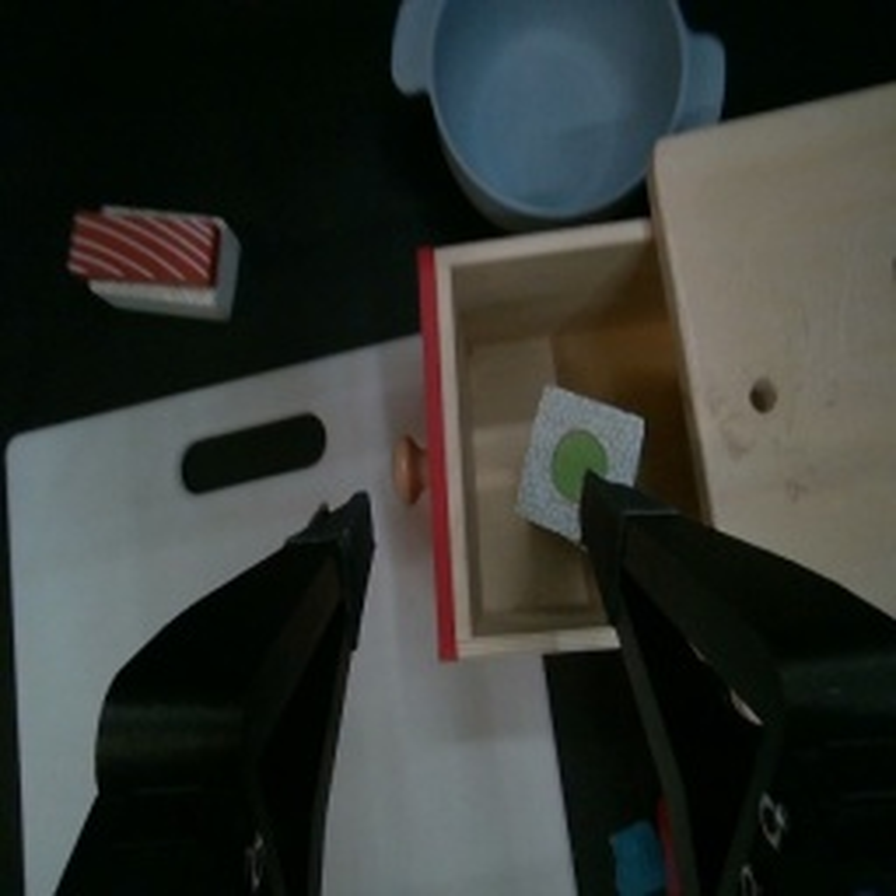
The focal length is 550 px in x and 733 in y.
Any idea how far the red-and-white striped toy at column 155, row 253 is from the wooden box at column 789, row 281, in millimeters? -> 312 mm
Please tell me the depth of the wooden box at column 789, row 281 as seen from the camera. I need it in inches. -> 7.5 in
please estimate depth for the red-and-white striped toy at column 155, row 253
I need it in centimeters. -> 30.8 cm
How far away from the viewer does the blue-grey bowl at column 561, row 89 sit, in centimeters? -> 32.9 cm
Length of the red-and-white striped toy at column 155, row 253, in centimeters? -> 9.4 cm
